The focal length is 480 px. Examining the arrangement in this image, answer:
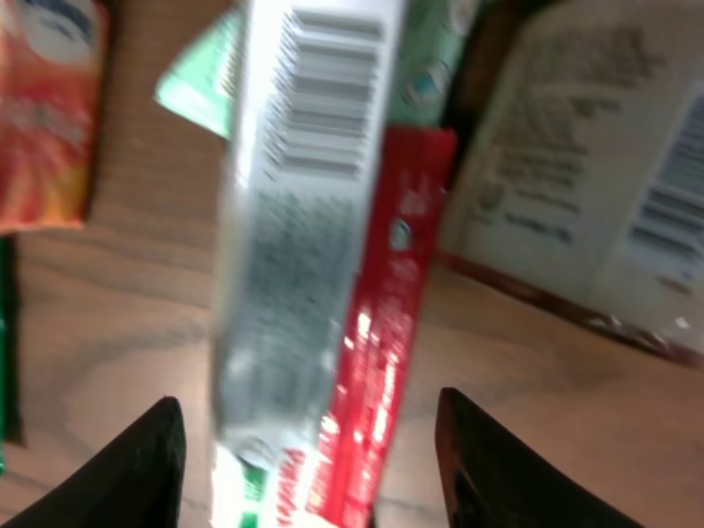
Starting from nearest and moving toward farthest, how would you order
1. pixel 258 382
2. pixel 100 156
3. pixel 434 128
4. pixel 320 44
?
1. pixel 320 44
2. pixel 258 382
3. pixel 434 128
4. pixel 100 156

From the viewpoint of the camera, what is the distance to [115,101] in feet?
0.502

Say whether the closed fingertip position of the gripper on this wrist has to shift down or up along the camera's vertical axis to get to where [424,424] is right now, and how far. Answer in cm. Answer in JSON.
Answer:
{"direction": "down", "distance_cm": 1.9}

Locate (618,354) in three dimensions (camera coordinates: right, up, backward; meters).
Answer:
(0.082, -0.028, -0.156)

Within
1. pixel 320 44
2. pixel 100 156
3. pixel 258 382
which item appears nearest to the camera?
pixel 320 44

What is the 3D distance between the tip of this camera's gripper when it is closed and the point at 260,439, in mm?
15

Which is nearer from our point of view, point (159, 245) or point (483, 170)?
point (483, 170)

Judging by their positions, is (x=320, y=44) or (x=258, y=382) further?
(x=258, y=382)

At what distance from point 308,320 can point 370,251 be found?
0.122ft

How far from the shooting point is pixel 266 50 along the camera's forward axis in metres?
0.075

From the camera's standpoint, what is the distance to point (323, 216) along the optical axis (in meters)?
0.089

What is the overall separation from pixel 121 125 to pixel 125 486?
0.129 m

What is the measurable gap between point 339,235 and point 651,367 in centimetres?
12.0

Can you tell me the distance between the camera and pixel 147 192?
15.6 centimetres

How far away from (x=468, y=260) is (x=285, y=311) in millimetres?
41

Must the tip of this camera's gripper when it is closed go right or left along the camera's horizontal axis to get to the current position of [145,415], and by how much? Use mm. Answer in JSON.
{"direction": "left", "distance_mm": 26}

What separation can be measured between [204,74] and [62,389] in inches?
4.87

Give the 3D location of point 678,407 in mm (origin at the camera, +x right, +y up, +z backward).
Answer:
(100, -44, -157)

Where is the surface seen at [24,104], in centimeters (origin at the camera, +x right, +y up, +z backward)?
(-8.9, 4.3, -11.9)

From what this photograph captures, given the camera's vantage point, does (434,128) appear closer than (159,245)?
Yes

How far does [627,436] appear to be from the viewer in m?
0.159

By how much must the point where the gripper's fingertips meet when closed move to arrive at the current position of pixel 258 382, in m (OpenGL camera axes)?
(-0.009, 0.010, -0.004)

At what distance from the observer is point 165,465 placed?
0.080 metres

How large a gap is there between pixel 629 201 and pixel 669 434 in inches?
4.28

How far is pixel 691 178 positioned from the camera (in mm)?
84

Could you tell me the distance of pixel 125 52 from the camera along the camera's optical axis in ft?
0.495

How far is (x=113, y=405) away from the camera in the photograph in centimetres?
16.4
